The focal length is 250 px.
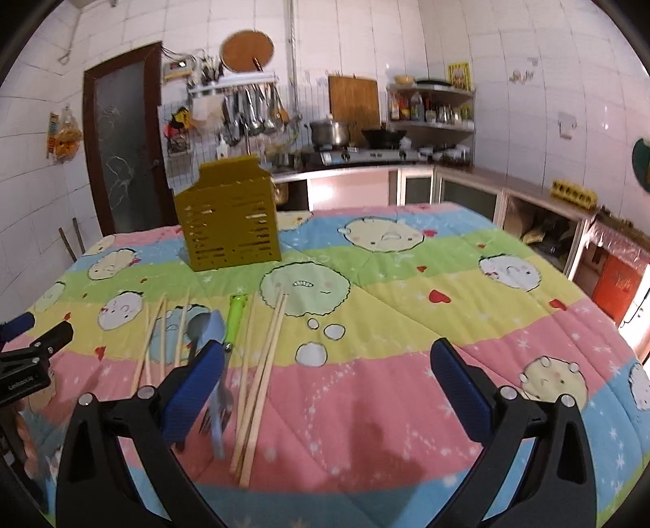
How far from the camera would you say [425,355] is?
0.202 m

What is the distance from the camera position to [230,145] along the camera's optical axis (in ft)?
4.642

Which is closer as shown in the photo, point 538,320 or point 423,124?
point 538,320

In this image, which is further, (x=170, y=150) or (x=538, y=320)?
(x=170, y=150)

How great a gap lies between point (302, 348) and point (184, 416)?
0.167 m

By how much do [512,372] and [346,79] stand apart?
203.3 cm

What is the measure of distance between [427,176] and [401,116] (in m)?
0.682

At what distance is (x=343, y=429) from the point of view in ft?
0.499

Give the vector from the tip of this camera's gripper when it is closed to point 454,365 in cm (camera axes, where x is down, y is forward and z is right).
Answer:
(0.2, -4.6, 4.9)

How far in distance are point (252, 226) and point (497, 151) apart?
199.7 centimetres

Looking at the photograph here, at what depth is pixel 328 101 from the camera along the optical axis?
1559mm

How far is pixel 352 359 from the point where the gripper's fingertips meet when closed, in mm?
96

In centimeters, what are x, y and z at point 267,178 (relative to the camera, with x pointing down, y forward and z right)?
(-12.5, 33.1, -8.3)

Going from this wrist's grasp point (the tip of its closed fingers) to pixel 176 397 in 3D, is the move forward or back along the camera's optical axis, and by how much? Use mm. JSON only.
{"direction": "back", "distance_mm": 66}

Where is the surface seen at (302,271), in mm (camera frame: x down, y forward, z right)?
(7, 343, -32)

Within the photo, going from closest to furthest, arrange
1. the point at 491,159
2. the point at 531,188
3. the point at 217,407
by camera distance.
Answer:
the point at 217,407 < the point at 531,188 < the point at 491,159

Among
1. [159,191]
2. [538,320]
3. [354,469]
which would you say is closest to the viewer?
[354,469]

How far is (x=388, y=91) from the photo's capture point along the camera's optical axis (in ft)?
5.541

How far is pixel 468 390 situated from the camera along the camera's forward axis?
6.9 cm

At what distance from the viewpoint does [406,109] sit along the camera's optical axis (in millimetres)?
1707

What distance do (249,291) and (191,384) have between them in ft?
0.792

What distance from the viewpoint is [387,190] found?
4.932 ft

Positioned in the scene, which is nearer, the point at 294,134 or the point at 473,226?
the point at 473,226

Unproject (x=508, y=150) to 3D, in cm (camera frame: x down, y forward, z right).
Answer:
(-87.6, 136.1, 137.5)

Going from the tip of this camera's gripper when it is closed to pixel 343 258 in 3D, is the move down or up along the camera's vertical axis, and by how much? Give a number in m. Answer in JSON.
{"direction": "up", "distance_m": 0.049}

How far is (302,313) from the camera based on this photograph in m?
0.271

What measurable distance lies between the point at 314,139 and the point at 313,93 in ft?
1.616
